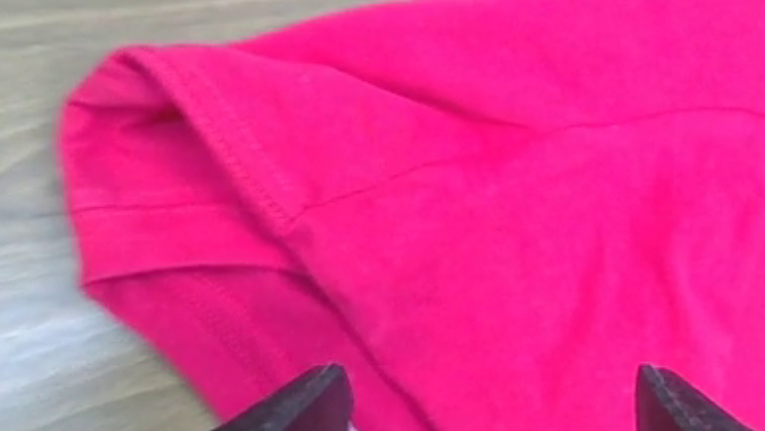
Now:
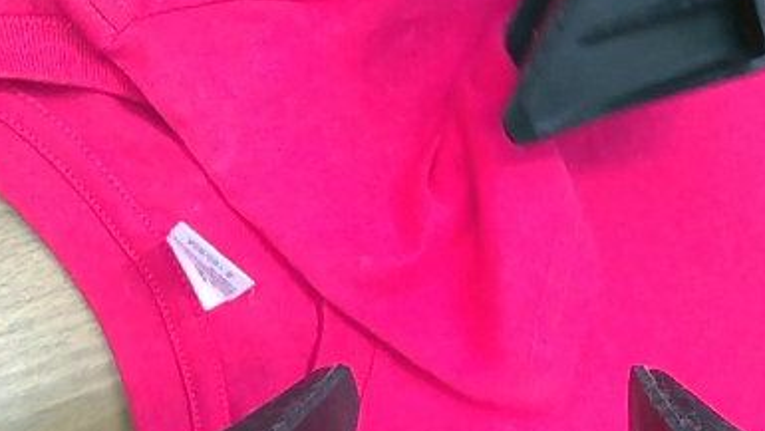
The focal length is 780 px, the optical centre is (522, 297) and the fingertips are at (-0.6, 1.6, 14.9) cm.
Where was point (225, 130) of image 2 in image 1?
[382, 301]
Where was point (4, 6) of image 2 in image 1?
[193, 197]
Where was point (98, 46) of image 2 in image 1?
[272, 233]
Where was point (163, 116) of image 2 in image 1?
[327, 293]
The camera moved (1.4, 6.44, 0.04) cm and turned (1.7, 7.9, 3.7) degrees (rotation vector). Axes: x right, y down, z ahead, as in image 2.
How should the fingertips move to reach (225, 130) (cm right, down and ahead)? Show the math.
Same point in image 1: (382, 301)
Lens distortion: small
Without the rotation = (382, 301) rotated by (-1.7, -7.9, -3.7) degrees = (269, 338)
Shift in y = 338 - 130 = 208 px
Pixels from centre = 338 - 297 = 41 px
Depth = (focal length × move down - pixels from centre × move ahead) / shift = (780 × 6.44 - 41 × 0.04) / 208 = (5023.2 - 1.64) / 208 = 5021.56 / 208 = 24.1 cm
Right of the camera = (x - centre x) × depth / focal length = (225 - 522) × 24.1 / 780 = -9.2 cm
Down from the camera = (y - centre y) × depth / focal length = (130 - 297) × 24.1 / 780 = -5.2 cm
From the fingertips = (right, down, depth) - fingertips = (-9.2, -5.2, 24.1) - (-0.6, 1.6, 14.9) = (-8.6, -6.8, 9.2) cm
Would closing now pinch that exact spot? no
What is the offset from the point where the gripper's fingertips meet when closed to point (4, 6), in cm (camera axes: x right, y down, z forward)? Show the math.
Same point in image 1: (193, 197)
Lens distortion: small
Without the rotation = (193, 197) rotated by (-1.7, -7.9, -3.7) degrees = (53, 241)
Shift in y = 241 - 6 = 235 px
Pixels from centre = 241 - 297 = -56 px
Depth = (focal length × move down - pixels from centre × move ahead) / shift = (780 × 6.44 - (-56) × 0.04) / 235 = (5023.2 - (-2.24)) / 235 = 5025.44 / 235 = 21.4 cm
Right of the camera ≈ -14.4 cm
Down from the camera ≈ -8.1 cm
From the fingertips = (right, down, depth) - fingertips = (-14.4, -8.1, 21.4) - (-0.6, 1.6, 14.9) = (-13.8, -9.7, 6.5) cm
Would closing now pinch that exact spot? no
